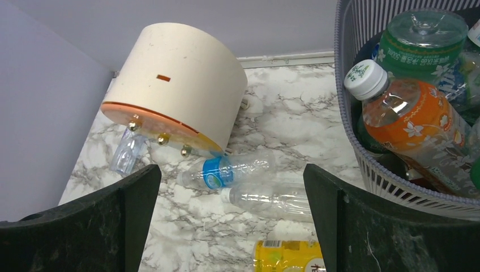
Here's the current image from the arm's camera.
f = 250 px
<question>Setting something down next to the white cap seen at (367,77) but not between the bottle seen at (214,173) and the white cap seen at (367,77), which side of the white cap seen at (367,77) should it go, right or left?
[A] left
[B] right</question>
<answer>B</answer>
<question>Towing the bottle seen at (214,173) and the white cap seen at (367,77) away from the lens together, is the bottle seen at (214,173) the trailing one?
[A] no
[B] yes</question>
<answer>A</answer>
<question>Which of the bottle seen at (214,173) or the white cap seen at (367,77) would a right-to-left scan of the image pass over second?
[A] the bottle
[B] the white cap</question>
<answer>A</answer>
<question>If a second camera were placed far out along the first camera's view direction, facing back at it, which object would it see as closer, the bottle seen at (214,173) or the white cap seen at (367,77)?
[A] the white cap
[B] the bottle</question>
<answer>B</answer>
